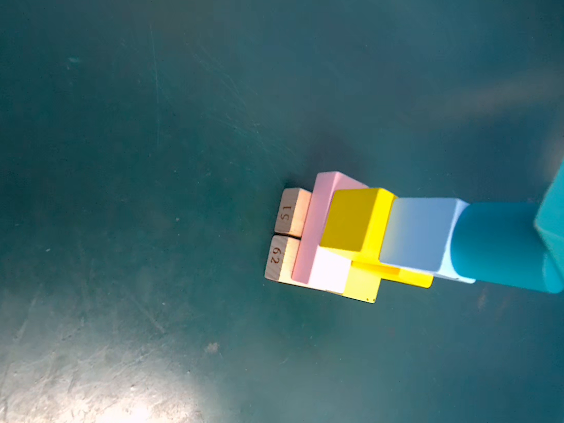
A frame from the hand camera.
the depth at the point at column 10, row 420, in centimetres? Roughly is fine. Approximately 12 cm
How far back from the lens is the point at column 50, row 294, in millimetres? Approximately 135 mm
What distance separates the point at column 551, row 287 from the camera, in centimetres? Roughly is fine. Approximately 14 cm
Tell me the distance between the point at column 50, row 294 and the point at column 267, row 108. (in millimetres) Approximately 147 mm
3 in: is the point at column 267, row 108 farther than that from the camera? Yes
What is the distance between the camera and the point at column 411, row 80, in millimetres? Approximately 287 mm
